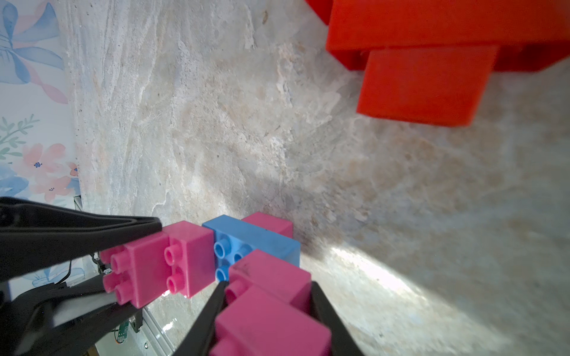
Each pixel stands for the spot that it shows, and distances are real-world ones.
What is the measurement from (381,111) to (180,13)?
0.186m

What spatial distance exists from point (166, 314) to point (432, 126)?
364 mm

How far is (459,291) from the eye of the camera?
0.288 ft

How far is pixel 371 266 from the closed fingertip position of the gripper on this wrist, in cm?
5.5

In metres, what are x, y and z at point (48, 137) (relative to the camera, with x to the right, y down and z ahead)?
(-0.520, -0.089, 0.462)

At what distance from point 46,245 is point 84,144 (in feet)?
1.451

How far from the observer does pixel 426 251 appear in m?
0.093

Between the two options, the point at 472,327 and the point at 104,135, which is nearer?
the point at 472,327

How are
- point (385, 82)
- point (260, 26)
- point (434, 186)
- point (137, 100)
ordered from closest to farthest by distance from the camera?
point (385, 82) < point (434, 186) < point (260, 26) < point (137, 100)

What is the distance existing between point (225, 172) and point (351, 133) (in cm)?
10.3

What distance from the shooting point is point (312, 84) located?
11.1cm

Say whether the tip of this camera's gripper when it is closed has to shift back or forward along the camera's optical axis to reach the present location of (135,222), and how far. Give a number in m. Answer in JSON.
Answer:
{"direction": "forward", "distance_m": 0.021}

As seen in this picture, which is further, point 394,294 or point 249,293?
point 394,294

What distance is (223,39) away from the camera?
14.4 cm

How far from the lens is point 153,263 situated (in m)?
0.107

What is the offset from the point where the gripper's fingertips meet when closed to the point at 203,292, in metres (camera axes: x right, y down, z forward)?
(-0.076, 0.066, 0.123)

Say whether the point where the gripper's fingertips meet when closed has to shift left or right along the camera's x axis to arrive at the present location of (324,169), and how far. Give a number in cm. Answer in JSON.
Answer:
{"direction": "right", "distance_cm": 2.9}

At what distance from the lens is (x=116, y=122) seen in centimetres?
28.4

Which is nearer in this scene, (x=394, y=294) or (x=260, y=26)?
(x=394, y=294)

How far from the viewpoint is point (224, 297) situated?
0.082 metres

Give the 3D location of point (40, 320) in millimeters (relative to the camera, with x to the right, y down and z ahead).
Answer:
(-125, 72, 107)

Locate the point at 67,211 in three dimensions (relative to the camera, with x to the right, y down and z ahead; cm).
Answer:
(-11.3, 1.7, 11.0)

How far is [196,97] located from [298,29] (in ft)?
0.333

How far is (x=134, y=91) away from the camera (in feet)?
0.778

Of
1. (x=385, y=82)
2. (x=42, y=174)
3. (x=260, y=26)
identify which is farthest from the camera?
(x=42, y=174)

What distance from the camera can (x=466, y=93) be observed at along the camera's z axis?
5.5 cm

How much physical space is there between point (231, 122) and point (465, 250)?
149 millimetres
